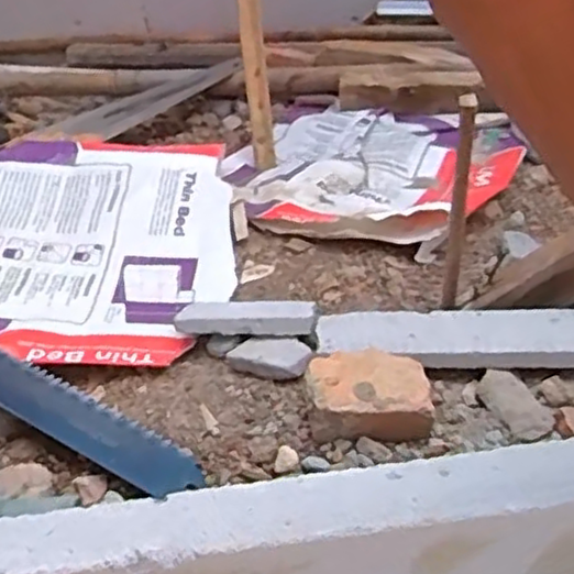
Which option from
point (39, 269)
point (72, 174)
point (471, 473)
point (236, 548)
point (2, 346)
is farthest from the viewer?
point (72, 174)

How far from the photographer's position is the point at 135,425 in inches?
28.24

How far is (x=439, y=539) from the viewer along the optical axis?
0.412 m

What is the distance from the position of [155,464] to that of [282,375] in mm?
153

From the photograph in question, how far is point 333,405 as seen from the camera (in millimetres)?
658

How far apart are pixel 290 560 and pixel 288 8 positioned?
4.347 ft

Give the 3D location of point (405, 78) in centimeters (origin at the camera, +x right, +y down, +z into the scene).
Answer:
(19.0, -33.3, 126.1)

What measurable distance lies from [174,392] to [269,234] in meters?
0.310

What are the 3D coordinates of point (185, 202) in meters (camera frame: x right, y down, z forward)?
(-0.133, -0.109, 1.005)

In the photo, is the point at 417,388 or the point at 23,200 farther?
the point at 23,200

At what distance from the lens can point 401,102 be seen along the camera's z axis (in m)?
1.251

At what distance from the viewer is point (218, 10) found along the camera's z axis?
1474 mm

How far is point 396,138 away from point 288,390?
0.582m

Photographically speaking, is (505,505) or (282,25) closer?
(505,505)

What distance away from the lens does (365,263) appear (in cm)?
93.3

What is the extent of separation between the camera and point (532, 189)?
3.483 ft

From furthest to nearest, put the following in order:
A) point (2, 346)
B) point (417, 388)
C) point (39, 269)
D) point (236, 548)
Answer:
point (39, 269)
point (2, 346)
point (417, 388)
point (236, 548)

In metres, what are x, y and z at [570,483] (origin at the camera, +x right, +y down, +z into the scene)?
(0.163, 0.113, 0.436)

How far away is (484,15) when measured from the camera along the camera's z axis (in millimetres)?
248

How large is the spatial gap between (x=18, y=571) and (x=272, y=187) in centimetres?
74.7

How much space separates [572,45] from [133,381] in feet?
1.988

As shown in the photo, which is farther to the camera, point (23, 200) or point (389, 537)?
point (23, 200)

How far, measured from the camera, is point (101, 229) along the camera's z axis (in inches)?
38.57
